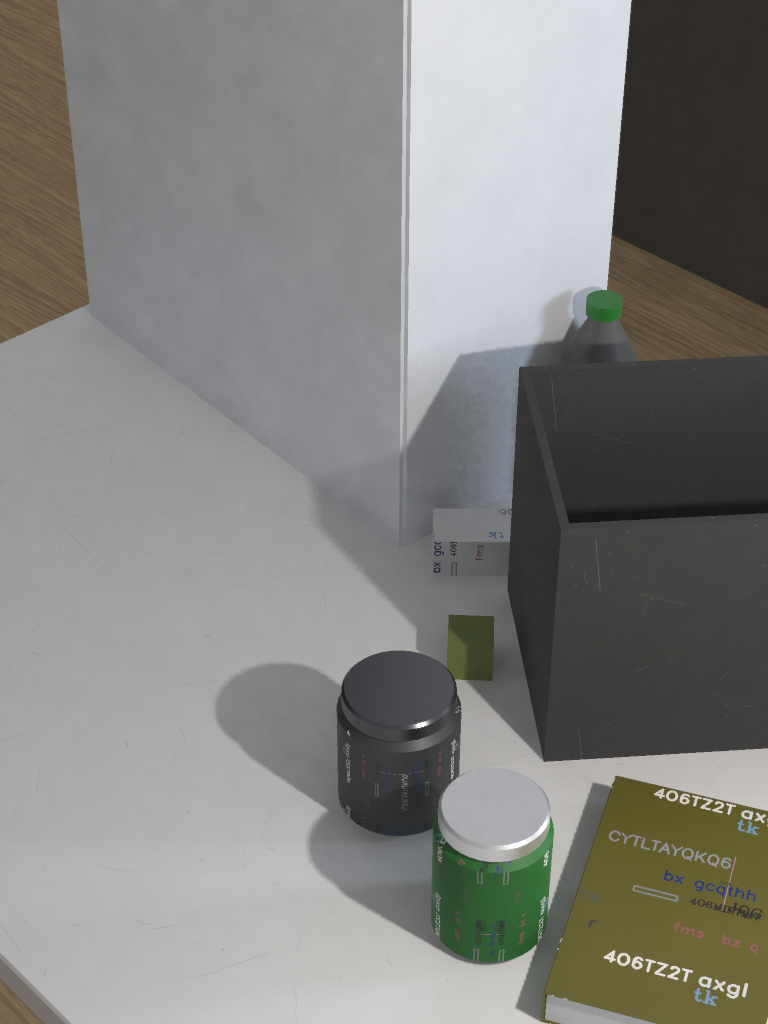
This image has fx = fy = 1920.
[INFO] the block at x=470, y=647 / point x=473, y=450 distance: 0.2 metres
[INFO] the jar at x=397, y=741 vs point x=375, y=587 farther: Point x=375, y=587
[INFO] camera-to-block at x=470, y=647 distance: 1.5 metres
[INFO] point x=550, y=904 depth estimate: 1.3 metres
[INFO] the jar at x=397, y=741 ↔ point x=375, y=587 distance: 0.3 metres
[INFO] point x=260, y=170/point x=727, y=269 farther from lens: Point x=727, y=269
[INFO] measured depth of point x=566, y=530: 1.3 metres
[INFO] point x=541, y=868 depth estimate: 1.2 metres
